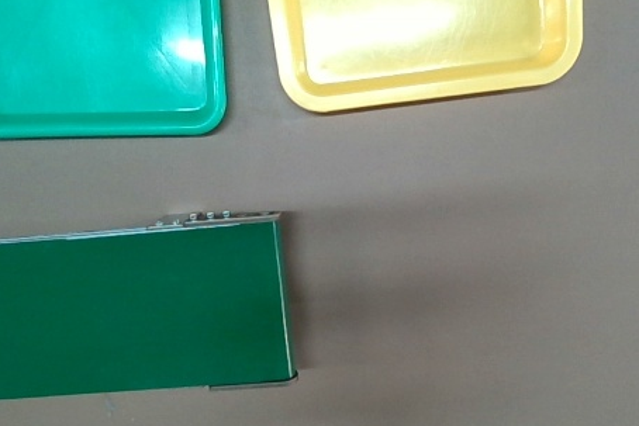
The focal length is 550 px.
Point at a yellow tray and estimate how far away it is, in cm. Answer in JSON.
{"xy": [428, 0], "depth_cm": 48.4}
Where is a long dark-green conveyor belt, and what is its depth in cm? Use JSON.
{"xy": [83, 317], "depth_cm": 48.8}
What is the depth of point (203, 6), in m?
0.483
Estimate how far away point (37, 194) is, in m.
0.530
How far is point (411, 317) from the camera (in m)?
0.561
